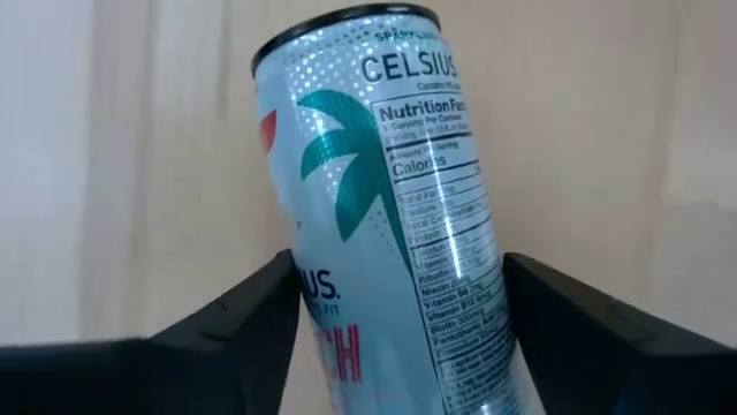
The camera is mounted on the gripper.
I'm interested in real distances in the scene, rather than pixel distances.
### From pixel (335, 167), how far is pixel (579, 46)? Tell me briefly.
I get 108mm.

### Do you think pixel (469, 367) or pixel (579, 46) is closer to the camera? Tell me briefly.
Pixel (469, 367) is closest.

### Report the depth value at pixel (335, 167). Tell me briefly.
About 80mm from the camera.

### Determine whether pixel (203, 16) is positioned at a distance of less than 60mm from the camera. Write 1 for yes and 0 for no.
0

### Let me check the distance from pixel (469, 367) to pixel (374, 91). Tell me briefly.
63mm or so.

### Pixel (601, 318) closer than 40mm to the lens? Write 1 for yes and 0 for no.
0

### Guess how far pixel (473, 148) is from the lens. Tell me briefly.
89mm.

